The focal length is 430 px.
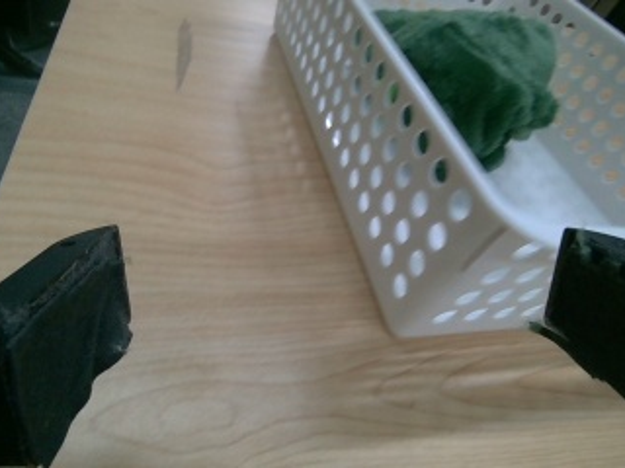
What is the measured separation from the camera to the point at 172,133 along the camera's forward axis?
22.0 centimetres

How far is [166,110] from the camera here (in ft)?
0.755

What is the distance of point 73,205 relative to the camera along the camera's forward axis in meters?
0.173

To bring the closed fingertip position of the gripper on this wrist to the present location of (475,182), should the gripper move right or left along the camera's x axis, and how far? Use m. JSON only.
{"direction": "right", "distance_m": 0.043}

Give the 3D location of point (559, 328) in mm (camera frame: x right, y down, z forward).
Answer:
(51, 20, 90)

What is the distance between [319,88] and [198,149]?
0.077 metres

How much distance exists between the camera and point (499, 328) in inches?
7.55

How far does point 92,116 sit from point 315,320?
153 millimetres

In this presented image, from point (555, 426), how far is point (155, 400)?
0.517 ft

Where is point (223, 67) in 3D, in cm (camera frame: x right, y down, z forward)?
(-5.9, -10.9, 27.5)

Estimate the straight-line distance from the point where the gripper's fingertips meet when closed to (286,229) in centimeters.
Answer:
8.9

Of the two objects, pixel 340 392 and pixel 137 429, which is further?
pixel 340 392

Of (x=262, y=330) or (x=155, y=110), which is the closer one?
(x=262, y=330)

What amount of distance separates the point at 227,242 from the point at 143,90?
0.377ft

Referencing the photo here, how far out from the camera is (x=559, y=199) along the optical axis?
28.8cm

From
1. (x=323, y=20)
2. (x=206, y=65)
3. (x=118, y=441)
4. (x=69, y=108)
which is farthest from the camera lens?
(x=206, y=65)

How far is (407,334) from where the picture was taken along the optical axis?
6.96 inches

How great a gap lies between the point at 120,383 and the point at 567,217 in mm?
272

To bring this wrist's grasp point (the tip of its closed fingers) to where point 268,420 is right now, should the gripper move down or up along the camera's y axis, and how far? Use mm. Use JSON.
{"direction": "down", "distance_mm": 56}

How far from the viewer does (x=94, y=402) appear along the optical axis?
0.130 metres

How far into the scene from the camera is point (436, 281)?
5.91 inches

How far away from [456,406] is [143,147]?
183mm

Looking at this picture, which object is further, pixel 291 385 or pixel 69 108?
pixel 69 108

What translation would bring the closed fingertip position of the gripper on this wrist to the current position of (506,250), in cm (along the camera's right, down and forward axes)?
(5.4, -0.3, 1.6)

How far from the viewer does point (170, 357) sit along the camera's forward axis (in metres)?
0.146

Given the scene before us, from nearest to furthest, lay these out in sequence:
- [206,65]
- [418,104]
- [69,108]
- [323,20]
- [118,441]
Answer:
[118,441], [418,104], [69,108], [323,20], [206,65]

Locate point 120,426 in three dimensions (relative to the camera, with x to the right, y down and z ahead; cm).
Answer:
(-6.0, 6.0, 12.8)
